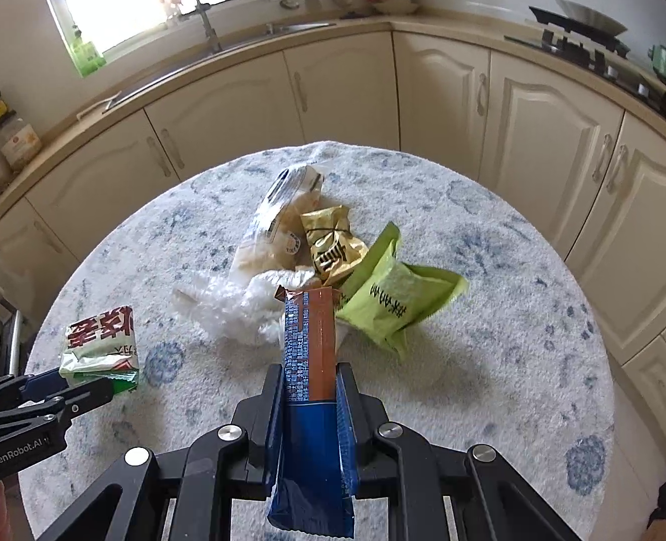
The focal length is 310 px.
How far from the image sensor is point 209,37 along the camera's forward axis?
873 mm

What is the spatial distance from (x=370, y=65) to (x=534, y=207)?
70.1 centimetres

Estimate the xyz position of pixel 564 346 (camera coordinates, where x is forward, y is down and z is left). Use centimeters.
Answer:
(16.6, 4.8, -16.2)

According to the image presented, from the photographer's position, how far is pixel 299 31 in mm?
740

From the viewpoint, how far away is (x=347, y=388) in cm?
9.6

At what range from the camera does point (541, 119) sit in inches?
24.06

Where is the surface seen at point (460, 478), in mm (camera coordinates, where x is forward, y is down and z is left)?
(60, 51, -34)

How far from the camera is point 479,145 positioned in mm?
869

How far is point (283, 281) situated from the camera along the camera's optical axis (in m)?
0.186

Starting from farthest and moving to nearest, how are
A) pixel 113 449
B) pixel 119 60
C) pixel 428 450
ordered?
1. pixel 119 60
2. pixel 113 449
3. pixel 428 450

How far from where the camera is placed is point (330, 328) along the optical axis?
0.376ft

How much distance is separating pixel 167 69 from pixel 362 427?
1.293 meters

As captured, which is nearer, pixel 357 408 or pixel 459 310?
pixel 357 408

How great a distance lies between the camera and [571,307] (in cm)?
18.3

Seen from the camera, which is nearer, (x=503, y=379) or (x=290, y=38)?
(x=503, y=379)

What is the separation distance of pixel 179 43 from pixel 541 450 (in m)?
1.490

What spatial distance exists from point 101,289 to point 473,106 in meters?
1.015

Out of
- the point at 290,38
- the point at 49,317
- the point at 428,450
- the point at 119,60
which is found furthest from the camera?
the point at 119,60

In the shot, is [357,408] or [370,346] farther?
[370,346]

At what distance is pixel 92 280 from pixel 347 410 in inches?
13.30

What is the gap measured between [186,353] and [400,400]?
0.502 ft

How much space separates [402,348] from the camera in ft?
0.596

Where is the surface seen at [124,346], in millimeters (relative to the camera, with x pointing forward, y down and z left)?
(170, 49, 140)
